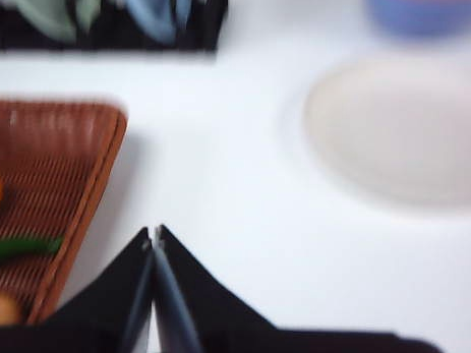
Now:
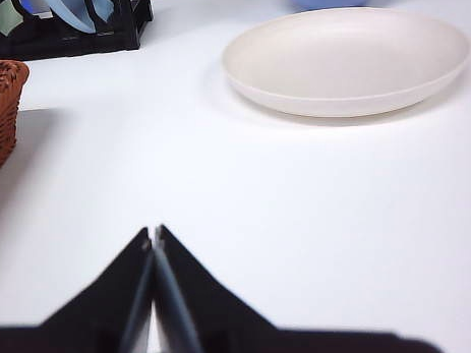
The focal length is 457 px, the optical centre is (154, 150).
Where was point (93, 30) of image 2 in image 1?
[173, 33]
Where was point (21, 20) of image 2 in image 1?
[98, 2]
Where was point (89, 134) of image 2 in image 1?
[174, 169]
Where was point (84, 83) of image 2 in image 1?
[165, 97]
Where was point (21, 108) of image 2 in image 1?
hidden
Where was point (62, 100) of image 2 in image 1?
[146, 117]
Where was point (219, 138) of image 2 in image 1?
[297, 198]
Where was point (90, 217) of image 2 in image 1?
hidden
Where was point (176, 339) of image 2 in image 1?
on the gripper
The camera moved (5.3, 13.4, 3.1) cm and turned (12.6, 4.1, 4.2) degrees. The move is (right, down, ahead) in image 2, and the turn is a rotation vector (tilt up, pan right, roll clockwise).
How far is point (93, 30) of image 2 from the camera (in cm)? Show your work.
Match in image 1: (173, 33)
Lens distortion: small
Corrected for the turn = (173, 33) rotated by (-12.6, -4.1, -4.2) degrees = (135, 136)
Disparity in y = 136 − 30 = 106 px
Pixels from centre = 136 − 150 = -14 px
Depth = (focal length × move down − pixels from centre × move ahead) ÷ disparity = (457 × 13.4 − (-14) × 3.1) ÷ 106 = (6123.8 − (-43.4)) ÷ 106 = 6167.2 ÷ 106 = 58.2 cm
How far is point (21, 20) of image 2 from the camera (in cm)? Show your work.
Match in image 1: (98, 2)
Lens distortion: small
Corrected for the turn = (98, 2) rotated by (-12.6, -4.1, -4.2) degrees = (61, 112)
Disparity in y = 112 − 20 = 92 px
Pixels from centre = 112 − 150 = -38 px
Depth = (focal length × move down − pixels from centre × move ahead) ÷ disparity = (457 × 13.4 − (-38) × 3.1) ÷ 92 = (6123.8 − (-117.8)) ÷ 92 = 6241.6 ÷ 92 = 67.8 cm
